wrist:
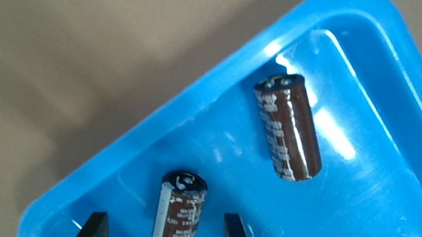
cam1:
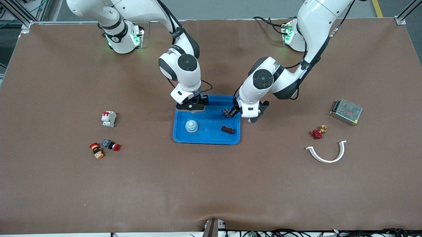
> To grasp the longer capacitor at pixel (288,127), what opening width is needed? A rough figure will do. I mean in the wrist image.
3 centimeters
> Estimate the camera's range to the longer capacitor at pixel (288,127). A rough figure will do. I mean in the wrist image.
19 centimeters
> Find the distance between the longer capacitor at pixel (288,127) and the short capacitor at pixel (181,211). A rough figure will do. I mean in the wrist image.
8 centimeters
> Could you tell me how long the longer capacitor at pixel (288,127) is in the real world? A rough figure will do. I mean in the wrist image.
7 centimeters
